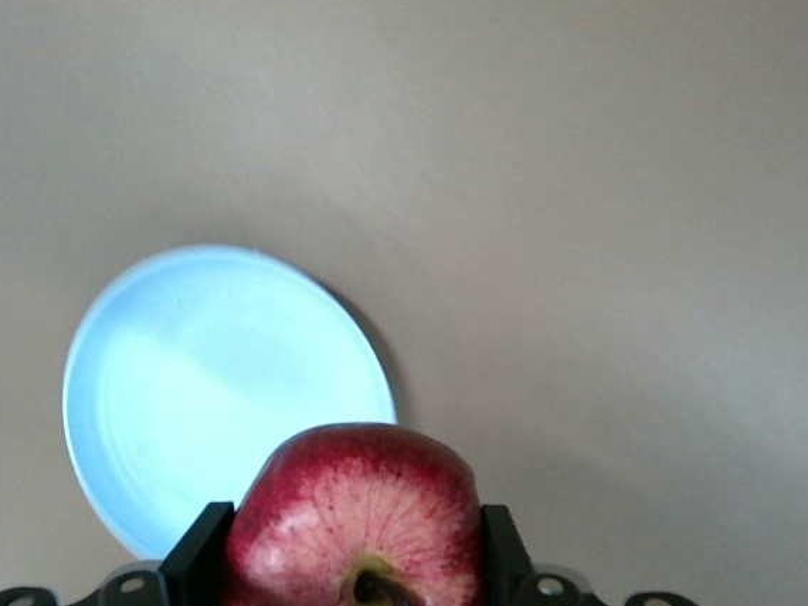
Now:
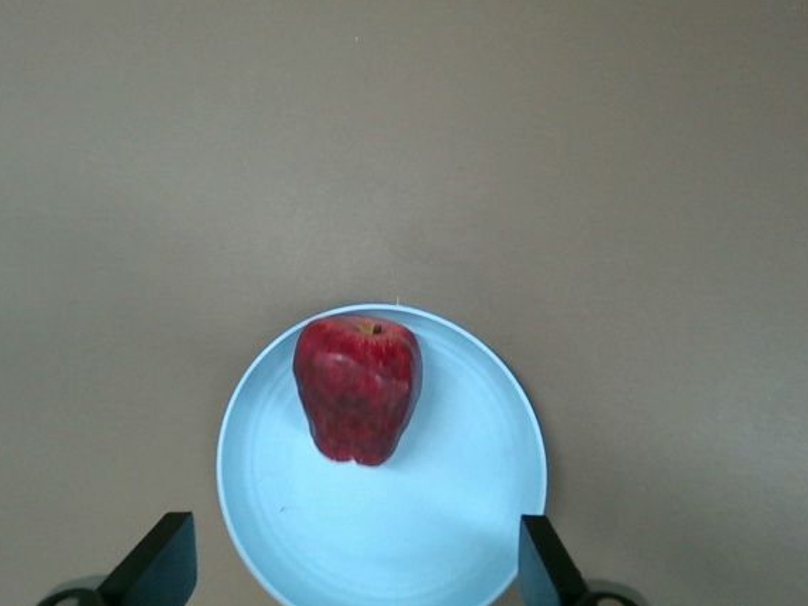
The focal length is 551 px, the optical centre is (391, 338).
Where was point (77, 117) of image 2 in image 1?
out of view
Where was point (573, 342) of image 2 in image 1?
[454, 315]
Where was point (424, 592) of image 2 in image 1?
hidden
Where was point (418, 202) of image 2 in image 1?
[305, 132]
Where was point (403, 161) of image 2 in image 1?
[292, 79]
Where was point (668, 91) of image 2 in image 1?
[606, 34]
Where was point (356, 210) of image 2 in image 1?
[235, 133]
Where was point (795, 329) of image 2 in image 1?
[690, 332]
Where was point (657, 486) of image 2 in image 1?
[518, 473]
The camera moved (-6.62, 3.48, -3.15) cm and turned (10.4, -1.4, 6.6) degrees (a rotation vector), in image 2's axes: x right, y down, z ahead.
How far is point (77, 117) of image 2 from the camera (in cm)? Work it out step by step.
Same point in image 1: out of view, so can't triangulate
Depth ≈ 38.8 cm
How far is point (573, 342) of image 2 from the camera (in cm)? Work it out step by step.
Same point in image 1: (454, 315)
Lens distortion: small
With the camera's turn undone = (454, 315) rotated by (-10.4, 1.4, -6.6) degrees = (471, 407)
Disparity in x = 471 - 573 = -102 px
Pixels from centre = 471 - 391 = 80 px
Depth = (focal length × move right - pixels from centre × move ahead) / disparity = (551 × (-6.62) - 80 × (-3.15)) / (-102) = (-3647.62 - (-252)) / (-102) = -3395.62 / (-102) = 33.3 cm
